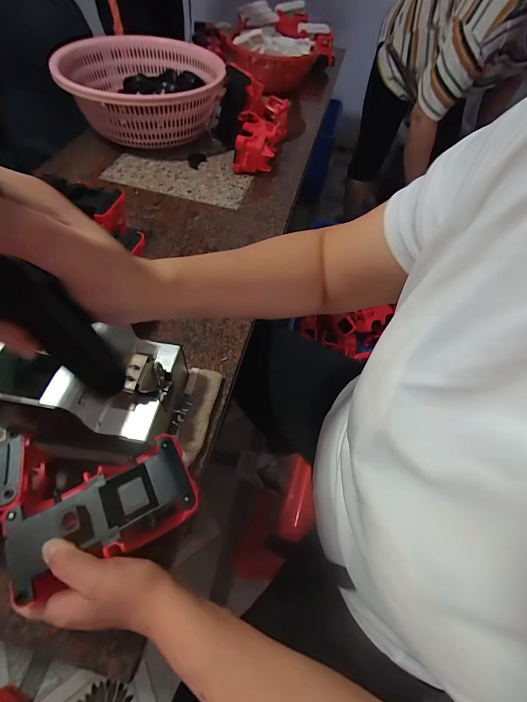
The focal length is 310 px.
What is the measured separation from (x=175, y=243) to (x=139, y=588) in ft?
1.771

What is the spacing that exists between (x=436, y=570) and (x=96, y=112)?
3.157ft

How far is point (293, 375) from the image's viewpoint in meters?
0.880

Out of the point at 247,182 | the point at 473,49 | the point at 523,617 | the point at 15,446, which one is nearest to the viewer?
the point at 523,617

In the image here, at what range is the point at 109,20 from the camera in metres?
0.952

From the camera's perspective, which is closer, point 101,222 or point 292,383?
point 101,222

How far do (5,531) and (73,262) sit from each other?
0.258 metres

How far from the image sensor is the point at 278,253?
297 millimetres

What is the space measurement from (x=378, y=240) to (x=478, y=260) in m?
0.094

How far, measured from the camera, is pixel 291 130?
1078 mm

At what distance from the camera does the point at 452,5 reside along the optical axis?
0.908 metres

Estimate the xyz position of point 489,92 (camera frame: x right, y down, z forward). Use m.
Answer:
(0.760, -0.869, 1.033)

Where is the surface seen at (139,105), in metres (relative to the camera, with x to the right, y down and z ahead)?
(-0.258, -0.512, 0.640)

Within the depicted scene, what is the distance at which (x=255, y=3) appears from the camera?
1.017m

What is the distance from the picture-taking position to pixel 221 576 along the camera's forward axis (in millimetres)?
876

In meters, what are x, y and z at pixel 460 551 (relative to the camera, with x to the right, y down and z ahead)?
(0.095, 0.097, 0.149)

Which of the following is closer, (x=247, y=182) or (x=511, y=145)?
(x=511, y=145)

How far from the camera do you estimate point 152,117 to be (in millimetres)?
676

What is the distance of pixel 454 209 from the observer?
0.638 feet

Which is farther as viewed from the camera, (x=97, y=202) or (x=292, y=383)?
(x=292, y=383)

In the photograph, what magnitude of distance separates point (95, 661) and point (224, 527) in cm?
70.6

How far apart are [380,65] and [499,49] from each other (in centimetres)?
40.2

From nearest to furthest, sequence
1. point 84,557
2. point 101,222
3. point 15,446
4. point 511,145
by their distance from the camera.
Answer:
point 511,145 → point 84,557 → point 15,446 → point 101,222
